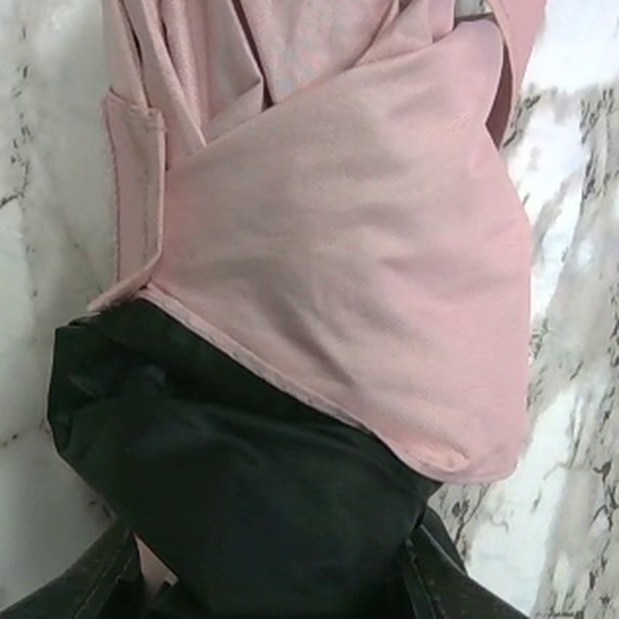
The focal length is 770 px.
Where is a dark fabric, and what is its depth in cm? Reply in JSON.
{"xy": [278, 509], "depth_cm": 10.1}
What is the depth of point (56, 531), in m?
0.149
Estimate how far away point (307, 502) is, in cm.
10.3
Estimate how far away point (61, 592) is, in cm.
9.9
